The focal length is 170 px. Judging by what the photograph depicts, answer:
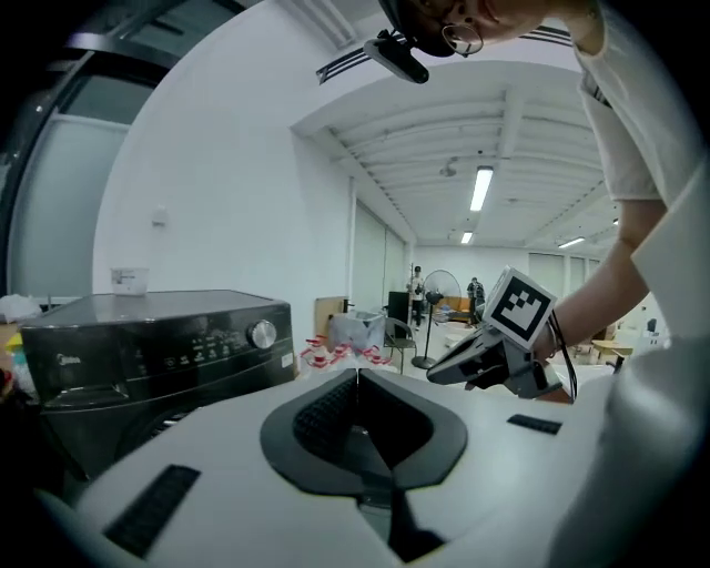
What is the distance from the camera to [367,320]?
69.08 inches

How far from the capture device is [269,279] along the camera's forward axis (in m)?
1.277

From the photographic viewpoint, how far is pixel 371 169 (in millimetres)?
2286

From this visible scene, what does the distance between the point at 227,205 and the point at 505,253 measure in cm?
662.1

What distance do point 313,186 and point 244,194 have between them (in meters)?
0.791

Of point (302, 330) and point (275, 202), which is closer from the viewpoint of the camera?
point (275, 202)

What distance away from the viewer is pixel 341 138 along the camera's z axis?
5.460 ft

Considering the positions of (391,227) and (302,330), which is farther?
(391,227)

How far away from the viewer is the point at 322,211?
175.8 centimetres

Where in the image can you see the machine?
(155, 345)

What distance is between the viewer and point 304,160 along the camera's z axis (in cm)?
143.0

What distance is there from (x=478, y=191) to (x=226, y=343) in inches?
115.55

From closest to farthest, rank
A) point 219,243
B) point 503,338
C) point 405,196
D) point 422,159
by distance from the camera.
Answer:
1. point 503,338
2. point 219,243
3. point 422,159
4. point 405,196

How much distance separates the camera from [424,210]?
3.501 meters

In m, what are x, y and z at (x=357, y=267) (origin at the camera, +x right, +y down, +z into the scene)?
(0.074, -0.327, 2.881)

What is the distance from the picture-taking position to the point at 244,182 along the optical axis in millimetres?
987

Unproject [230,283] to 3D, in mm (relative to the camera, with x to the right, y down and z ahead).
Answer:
(-860, -22, 1007)

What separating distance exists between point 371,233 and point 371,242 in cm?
18.3
